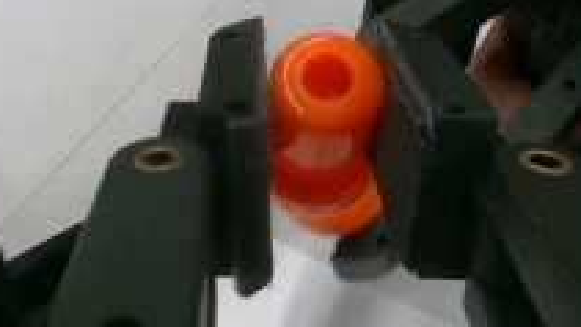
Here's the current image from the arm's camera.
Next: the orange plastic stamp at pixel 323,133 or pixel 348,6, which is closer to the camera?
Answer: the orange plastic stamp at pixel 323,133
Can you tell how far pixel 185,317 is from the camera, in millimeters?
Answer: 52 millimeters
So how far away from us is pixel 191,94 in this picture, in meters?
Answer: 0.254 meters
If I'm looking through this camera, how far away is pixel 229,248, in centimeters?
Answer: 8.4 centimeters
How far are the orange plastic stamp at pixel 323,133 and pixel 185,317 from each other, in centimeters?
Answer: 5.0 centimeters
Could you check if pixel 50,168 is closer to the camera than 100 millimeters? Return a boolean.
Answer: false
